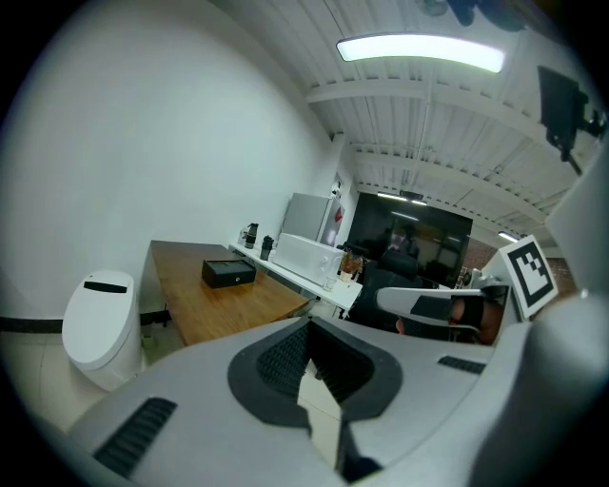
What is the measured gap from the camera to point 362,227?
58.30 inches

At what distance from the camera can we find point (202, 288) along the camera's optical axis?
0.518m

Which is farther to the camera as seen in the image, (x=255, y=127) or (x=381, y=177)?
(x=381, y=177)

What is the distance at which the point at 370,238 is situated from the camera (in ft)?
4.692

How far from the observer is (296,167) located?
1.699 m

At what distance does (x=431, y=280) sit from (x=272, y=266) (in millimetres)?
1439

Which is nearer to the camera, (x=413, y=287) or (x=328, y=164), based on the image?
(x=413, y=287)

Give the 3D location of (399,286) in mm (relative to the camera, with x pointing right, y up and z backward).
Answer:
(763, -339, -1059)

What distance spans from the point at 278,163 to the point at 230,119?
0.664 metres

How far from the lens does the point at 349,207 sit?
12.514 feet

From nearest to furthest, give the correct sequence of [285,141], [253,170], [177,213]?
[177,213]
[253,170]
[285,141]

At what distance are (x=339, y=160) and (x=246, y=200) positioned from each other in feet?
5.420

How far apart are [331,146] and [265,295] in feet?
8.166

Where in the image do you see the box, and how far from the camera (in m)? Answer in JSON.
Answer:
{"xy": [228, 273], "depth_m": 0.603}

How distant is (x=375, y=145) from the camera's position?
6.779 feet

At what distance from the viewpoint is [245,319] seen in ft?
1.485

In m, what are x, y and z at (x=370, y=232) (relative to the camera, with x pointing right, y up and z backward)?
(0.662, 0.140, -1.433)

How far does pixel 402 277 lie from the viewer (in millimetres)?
1065
